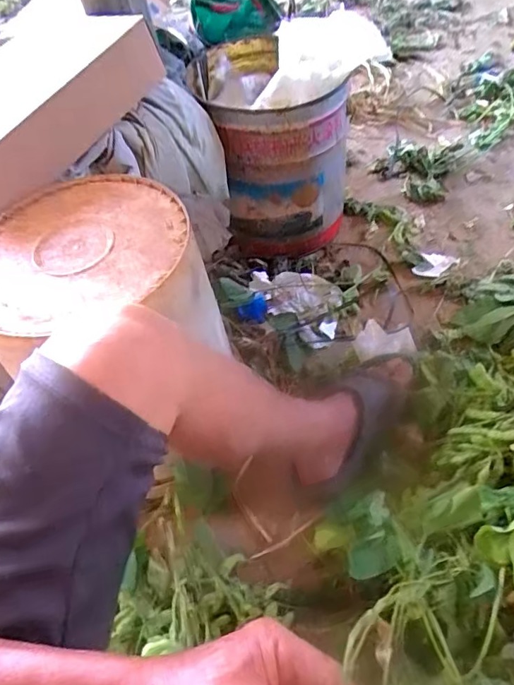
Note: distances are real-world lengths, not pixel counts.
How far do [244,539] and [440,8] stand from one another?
7.323ft

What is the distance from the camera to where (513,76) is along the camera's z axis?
1561 mm

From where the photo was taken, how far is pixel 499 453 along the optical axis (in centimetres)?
62.4

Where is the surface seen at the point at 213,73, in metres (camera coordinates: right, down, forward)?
(-0.092, -0.565, 1.081)

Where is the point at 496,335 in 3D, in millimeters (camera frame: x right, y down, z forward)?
(407, -13, 883)

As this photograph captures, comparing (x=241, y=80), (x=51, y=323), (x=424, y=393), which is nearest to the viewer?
(x=51, y=323)

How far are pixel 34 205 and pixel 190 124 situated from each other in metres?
0.291

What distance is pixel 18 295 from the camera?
0.550 meters

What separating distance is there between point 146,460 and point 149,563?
277mm

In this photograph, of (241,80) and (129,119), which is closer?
(129,119)

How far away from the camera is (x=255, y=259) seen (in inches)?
40.81

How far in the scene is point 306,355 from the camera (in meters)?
0.893

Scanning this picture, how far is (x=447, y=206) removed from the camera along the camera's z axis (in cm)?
115.7

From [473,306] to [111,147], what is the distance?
66.8 centimetres

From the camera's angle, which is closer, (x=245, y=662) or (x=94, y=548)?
(x=245, y=662)

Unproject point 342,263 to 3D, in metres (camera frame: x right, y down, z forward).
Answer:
(0.175, -0.162, 1.062)

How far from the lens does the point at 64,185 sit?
692 millimetres

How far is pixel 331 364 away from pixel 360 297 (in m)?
0.177

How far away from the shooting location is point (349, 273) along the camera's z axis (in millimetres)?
998

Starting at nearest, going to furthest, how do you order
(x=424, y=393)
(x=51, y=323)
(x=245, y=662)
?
(x=245, y=662)
(x=51, y=323)
(x=424, y=393)

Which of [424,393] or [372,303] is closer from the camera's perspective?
[424,393]

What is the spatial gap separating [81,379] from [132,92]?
0.682 metres

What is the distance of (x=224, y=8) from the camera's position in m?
1.193
